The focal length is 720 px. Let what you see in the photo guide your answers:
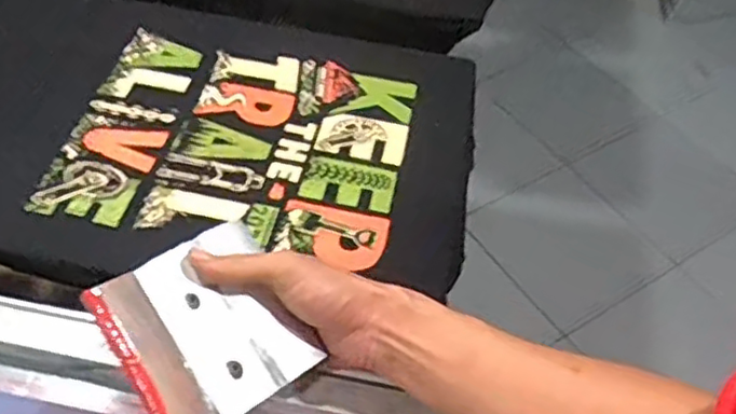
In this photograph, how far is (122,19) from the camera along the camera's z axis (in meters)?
0.93

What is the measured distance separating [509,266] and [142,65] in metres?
1.60

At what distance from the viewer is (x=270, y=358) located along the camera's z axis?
0.46m

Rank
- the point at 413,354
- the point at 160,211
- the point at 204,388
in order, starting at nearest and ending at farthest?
the point at 204,388 → the point at 413,354 → the point at 160,211

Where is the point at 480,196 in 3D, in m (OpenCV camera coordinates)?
(0.311, -0.029, 2.045)

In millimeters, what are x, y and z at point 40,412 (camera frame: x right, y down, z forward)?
(-243, 153, 524)

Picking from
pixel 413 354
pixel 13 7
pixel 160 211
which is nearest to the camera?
pixel 413 354

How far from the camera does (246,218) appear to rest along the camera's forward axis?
0.71 m

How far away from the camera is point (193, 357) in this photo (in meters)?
0.43

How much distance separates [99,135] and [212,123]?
0.12 meters

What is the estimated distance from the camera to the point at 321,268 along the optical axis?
468 millimetres

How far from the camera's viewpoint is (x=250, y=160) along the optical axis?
750 millimetres

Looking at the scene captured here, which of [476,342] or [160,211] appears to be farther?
[160,211]

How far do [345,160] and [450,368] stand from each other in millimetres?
346

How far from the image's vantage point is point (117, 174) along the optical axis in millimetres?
726

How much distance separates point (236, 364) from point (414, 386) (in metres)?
0.12

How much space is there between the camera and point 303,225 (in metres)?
0.70

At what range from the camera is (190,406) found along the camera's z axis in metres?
0.42

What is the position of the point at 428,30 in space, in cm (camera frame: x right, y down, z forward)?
(8.3, -24.5, 100.8)

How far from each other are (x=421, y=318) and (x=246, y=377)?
0.12m

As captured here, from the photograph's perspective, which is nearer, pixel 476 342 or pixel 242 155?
pixel 476 342

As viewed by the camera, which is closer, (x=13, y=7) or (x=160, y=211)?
(x=160, y=211)

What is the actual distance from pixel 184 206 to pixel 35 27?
0.40 metres
